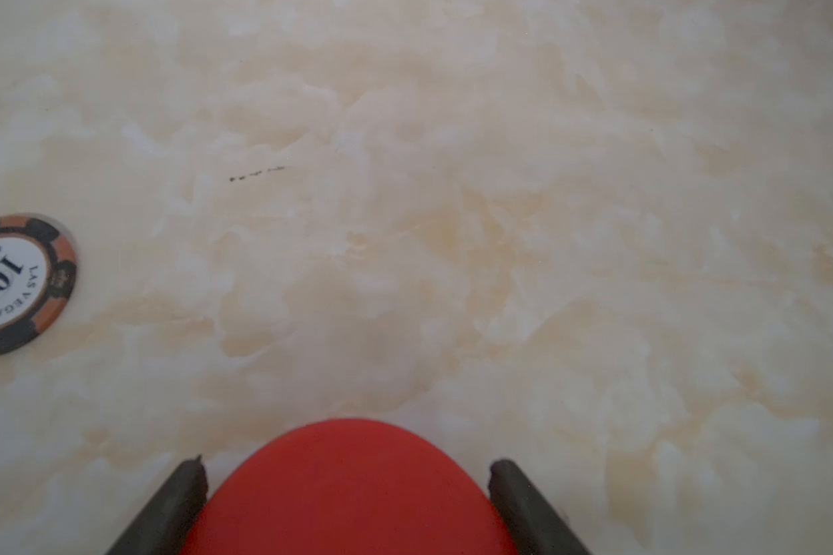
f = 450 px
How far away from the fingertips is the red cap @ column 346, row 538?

1.9 cm

